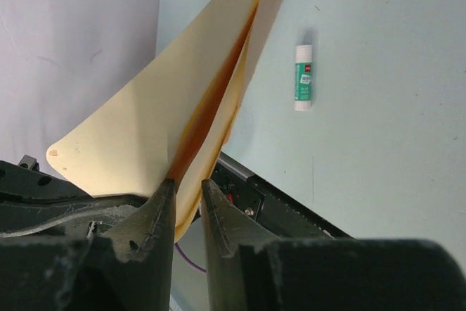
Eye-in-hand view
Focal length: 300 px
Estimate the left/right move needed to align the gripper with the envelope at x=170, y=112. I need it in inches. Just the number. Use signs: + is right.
-0.3
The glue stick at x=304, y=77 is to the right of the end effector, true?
yes
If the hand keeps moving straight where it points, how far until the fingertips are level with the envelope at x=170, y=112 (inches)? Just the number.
0.4
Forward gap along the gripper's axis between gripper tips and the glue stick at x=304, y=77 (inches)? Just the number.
8.9
